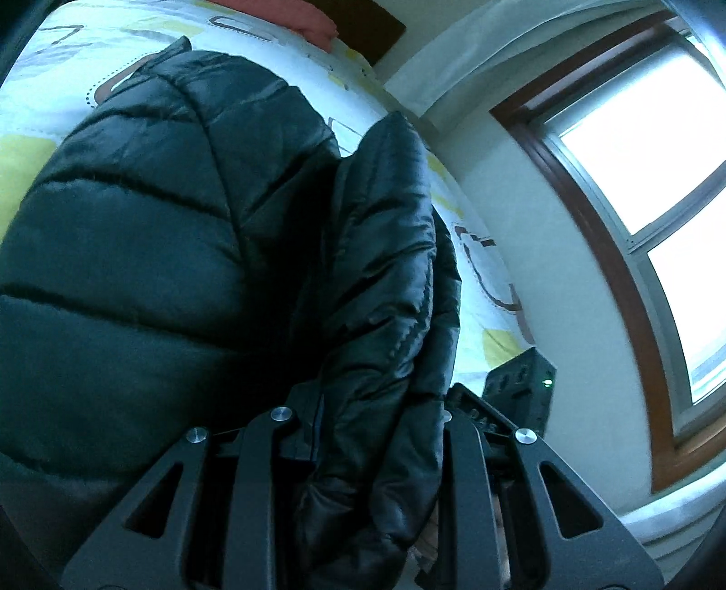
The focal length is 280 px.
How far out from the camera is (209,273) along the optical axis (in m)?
0.125

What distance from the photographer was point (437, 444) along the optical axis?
0.067m

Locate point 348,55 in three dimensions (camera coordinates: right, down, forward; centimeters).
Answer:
(-7.5, -119.7, 101.0)

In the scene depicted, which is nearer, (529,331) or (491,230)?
(529,331)

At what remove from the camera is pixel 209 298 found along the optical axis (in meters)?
0.120

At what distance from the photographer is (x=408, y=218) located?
95mm

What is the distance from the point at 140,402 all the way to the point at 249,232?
10.5cm

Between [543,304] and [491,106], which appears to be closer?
[543,304]

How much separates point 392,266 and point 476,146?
907mm

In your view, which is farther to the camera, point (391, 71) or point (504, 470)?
point (391, 71)

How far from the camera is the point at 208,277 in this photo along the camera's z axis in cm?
12.4

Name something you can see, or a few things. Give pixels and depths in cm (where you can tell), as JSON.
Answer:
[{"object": "window", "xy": [658, 191]}, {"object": "black quilted puffer jacket", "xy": [136, 254], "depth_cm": 9.9}, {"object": "bed sheet", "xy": [41, 136]}]

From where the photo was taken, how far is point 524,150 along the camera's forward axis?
660mm

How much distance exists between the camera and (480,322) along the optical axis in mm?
406

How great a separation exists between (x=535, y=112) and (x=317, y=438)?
109.2 centimetres

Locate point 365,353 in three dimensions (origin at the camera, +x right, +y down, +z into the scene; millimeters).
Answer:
(1, 18, 84)

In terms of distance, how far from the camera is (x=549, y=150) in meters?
0.614

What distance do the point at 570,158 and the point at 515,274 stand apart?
0.444 meters
